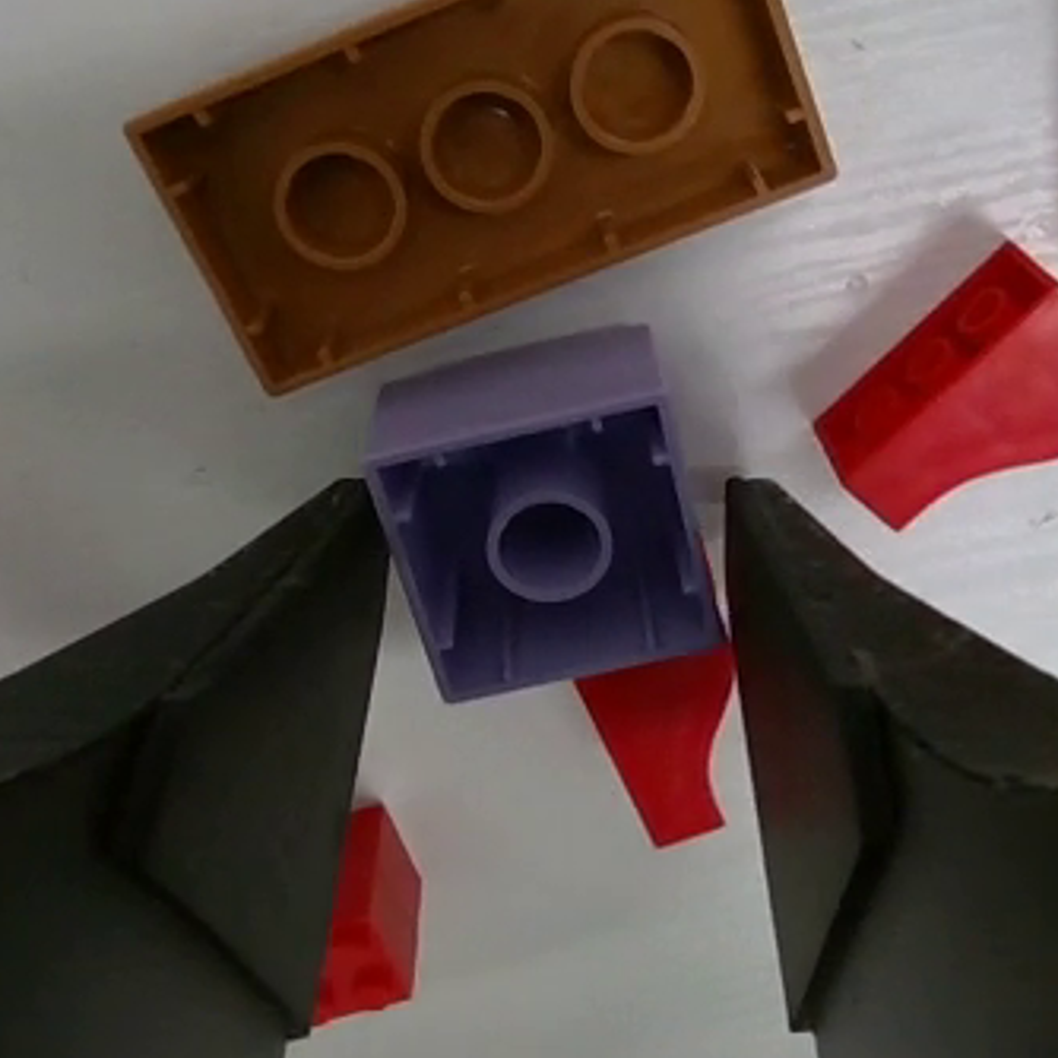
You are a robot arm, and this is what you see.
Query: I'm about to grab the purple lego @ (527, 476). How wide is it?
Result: about 1.2 inches
